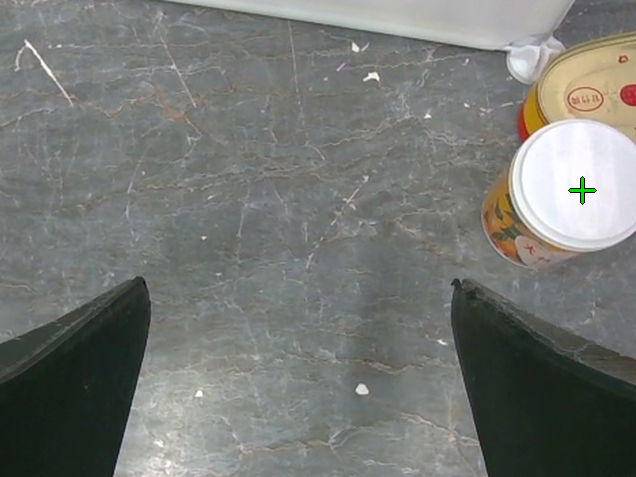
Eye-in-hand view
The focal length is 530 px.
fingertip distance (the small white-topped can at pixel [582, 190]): 17.6cm
